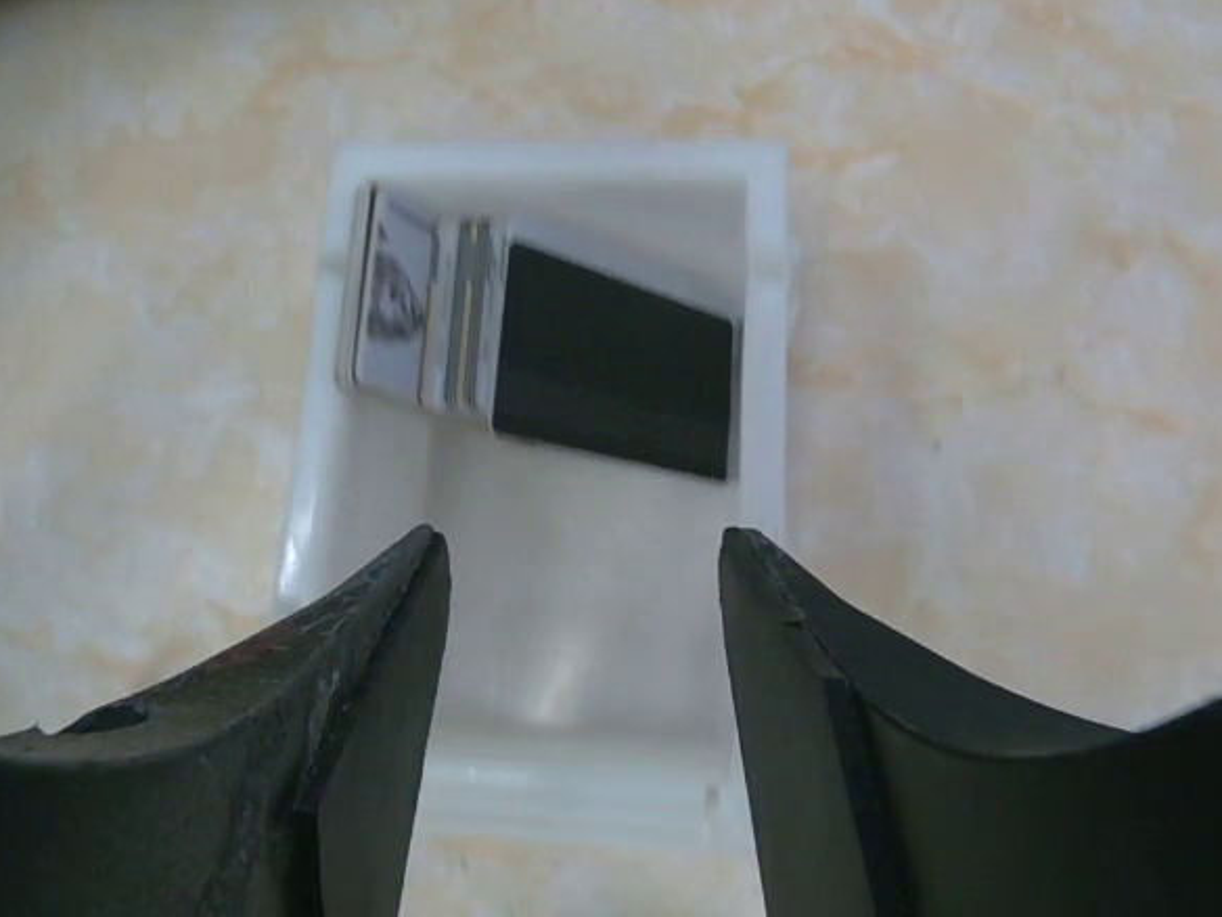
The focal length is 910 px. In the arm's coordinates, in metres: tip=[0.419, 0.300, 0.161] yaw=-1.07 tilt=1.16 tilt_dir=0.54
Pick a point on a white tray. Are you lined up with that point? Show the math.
White tray: pixel (582, 719)
Going straight down, the gripper lands at: (634, 611)
Gap right in the image ≈ -0.016 m
Gap up in the image ≈ -0.032 m
Image right, in the arm's axes = (cos(yaw), sin(yaw)) = (cos(-1.07), sin(-1.07)) = (0.480, -0.877)
Image up, in the arm's axes = (-sin(yaw), cos(yaw)) = (0.877, 0.480)
Move = gap right × image right + gap up × image up = -0.016 × (0.480, -0.877) + (-0.032) × (0.877, 0.480) = (-0.036, -0.001) m
Goal = tip + move = (0.419, 0.300) + (-0.036, -0.001) = (0.383, 0.299) m
Length of the move = √((-0.036)² + (-0.001)²) = 0.036 m
Lined up (within 0.02 m)? 0.036 ≥ 0.02, so no
